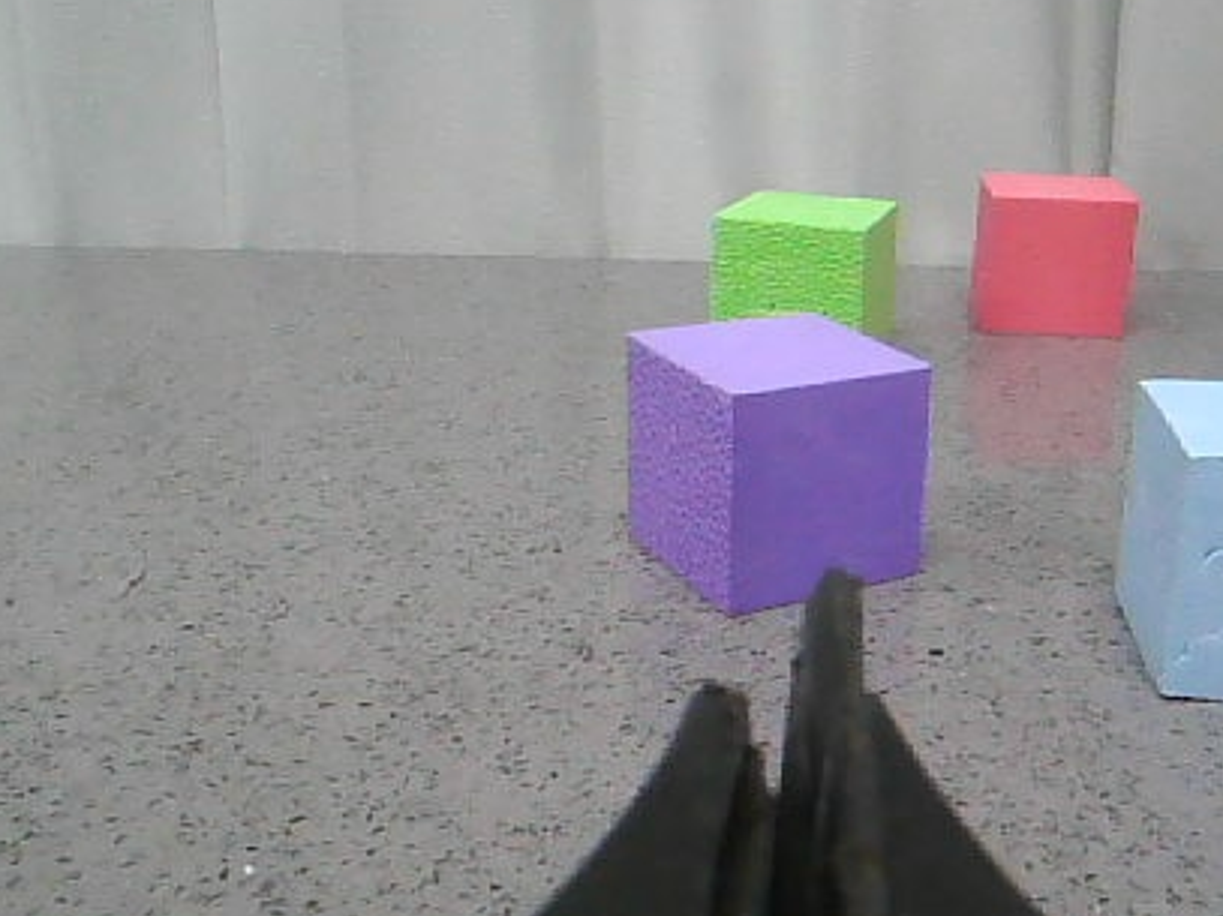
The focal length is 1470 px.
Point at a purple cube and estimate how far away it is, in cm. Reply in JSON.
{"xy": [782, 430], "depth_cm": 36.0}
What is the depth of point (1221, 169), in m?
0.757
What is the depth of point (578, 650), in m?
0.351
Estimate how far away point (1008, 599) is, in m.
0.386
